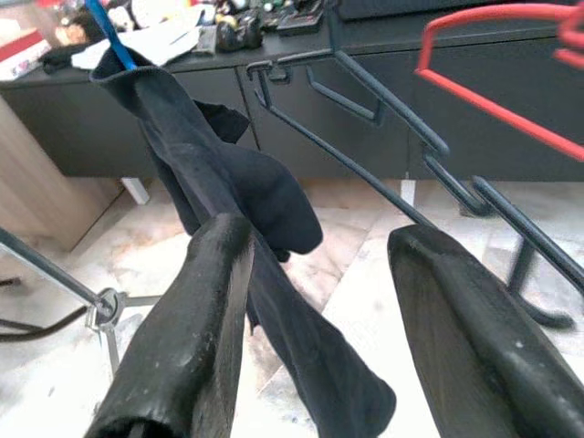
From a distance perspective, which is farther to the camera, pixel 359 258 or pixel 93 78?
pixel 359 258

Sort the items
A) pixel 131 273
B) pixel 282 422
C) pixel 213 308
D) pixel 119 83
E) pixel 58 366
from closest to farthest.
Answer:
pixel 213 308, pixel 119 83, pixel 282 422, pixel 58 366, pixel 131 273

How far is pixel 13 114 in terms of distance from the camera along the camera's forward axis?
1.109 metres

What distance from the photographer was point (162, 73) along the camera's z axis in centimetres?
23.9

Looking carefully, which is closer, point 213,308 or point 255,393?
point 213,308

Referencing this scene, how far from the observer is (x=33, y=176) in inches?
46.41

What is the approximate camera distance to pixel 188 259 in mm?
77

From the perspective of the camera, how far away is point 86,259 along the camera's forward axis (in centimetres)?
120.9

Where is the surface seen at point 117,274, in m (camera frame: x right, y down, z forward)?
(-0.548, 0.172, 1.141)

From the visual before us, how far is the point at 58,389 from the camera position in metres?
0.900

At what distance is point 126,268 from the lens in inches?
45.33

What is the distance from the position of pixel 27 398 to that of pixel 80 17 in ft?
3.465

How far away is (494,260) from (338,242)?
408mm

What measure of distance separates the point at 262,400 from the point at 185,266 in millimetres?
826

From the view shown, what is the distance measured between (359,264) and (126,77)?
0.860 m

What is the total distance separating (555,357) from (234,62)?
86.0 centimetres

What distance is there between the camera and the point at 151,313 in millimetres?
64

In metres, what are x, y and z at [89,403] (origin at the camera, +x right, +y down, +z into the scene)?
(-0.478, 0.433, 0.862)

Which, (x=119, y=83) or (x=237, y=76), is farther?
(x=237, y=76)

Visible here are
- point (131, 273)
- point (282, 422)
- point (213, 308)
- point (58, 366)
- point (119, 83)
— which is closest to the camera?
point (213, 308)

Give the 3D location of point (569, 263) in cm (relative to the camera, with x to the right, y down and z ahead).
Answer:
(11.7, 1.9, 15.6)

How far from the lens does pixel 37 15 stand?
1.138m

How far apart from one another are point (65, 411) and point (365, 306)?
0.749m
